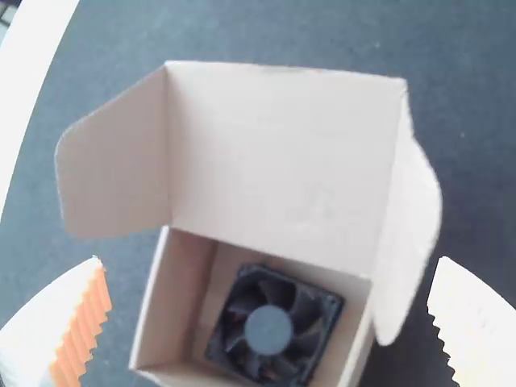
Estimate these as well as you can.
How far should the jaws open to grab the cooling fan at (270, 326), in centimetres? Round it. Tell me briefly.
The cooling fan at (270, 326) is roughly 4 centimetres across.
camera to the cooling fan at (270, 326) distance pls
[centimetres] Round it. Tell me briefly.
The camera is separated from the cooling fan at (270, 326) by 34 centimetres.
